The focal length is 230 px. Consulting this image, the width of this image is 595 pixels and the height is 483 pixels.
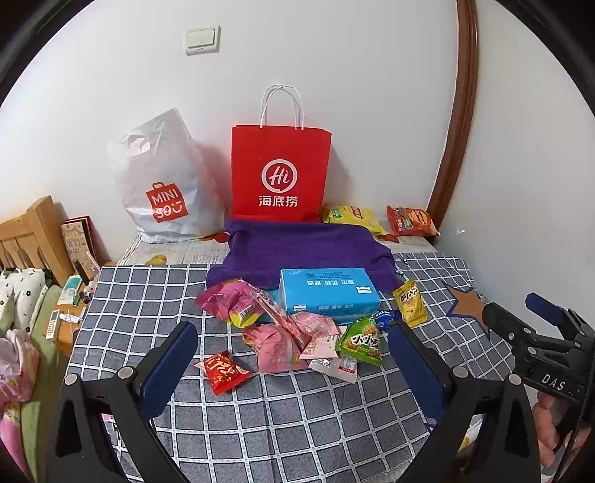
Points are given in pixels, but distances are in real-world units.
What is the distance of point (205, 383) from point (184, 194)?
1.289ft

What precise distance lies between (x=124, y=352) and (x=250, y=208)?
16.96 inches

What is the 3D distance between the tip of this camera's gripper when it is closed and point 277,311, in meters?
0.18

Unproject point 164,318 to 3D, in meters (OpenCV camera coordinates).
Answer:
(-0.218, 0.102, 0.335)

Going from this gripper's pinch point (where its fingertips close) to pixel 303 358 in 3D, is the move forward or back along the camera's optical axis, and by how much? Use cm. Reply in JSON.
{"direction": "forward", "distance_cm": 15.8}

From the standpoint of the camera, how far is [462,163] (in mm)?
577

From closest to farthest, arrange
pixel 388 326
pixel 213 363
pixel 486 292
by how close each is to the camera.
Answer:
1. pixel 213 363
2. pixel 388 326
3. pixel 486 292

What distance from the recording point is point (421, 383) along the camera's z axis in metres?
0.07

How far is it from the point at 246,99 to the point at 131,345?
1.941 ft

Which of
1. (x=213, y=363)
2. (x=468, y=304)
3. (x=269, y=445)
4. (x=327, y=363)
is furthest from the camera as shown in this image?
(x=468, y=304)

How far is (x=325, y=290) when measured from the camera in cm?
35.2

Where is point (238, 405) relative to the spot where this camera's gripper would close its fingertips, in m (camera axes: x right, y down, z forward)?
(-0.068, 0.150, 0.108)

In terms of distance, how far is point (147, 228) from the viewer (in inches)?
19.18

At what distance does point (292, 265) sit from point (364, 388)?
294mm

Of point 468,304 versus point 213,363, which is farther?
point 468,304

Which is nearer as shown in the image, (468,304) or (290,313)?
(290,313)

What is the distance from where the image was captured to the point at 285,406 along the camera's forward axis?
244 millimetres

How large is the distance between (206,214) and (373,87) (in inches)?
22.47

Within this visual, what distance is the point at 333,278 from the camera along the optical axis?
0.37 m

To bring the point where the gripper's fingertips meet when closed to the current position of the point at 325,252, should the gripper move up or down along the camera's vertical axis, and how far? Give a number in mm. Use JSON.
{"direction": "up", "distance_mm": 49}

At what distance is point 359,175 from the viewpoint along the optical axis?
65.1 centimetres

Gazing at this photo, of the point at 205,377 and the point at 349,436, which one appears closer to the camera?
the point at 349,436

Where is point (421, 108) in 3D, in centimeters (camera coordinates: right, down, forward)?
(40.2, -46.9, 51.7)

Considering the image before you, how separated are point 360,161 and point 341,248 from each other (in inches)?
11.24

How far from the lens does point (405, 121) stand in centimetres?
54.8

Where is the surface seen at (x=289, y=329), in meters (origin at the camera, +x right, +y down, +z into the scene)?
(-0.005, 0.100, 0.311)

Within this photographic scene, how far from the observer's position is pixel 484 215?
1.705 ft
